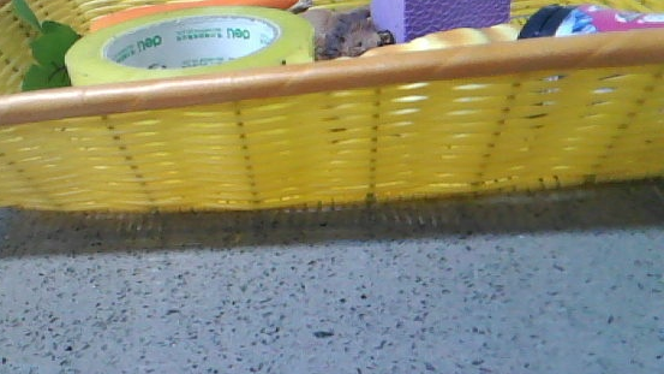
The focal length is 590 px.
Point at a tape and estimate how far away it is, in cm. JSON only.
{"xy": [190, 43], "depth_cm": 31.1}
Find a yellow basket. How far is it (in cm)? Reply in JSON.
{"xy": [256, 143], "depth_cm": 20.9}
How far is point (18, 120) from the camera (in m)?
0.20
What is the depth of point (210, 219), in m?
0.26
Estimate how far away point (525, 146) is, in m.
0.21
